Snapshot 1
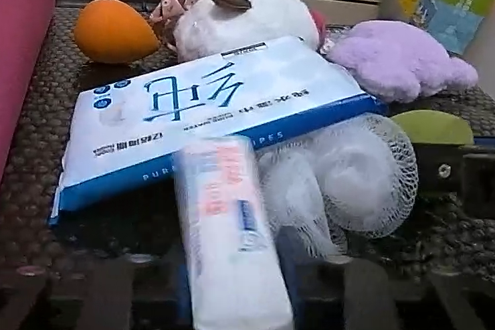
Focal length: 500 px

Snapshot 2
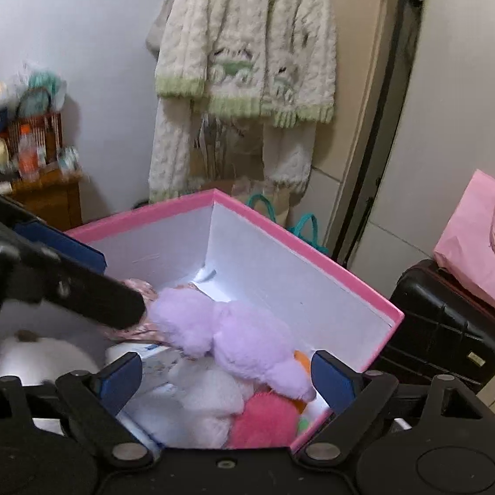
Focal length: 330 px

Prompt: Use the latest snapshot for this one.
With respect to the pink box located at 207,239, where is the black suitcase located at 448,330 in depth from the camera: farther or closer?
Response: Farther.

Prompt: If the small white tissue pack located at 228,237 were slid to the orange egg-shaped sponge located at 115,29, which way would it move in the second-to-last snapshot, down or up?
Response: Up.

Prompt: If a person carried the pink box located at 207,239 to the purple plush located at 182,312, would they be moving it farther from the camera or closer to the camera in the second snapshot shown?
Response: Closer.

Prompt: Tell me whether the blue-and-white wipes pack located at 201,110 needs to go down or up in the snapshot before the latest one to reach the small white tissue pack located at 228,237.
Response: Down.

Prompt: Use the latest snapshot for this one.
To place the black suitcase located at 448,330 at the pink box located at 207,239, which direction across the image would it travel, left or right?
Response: Left.

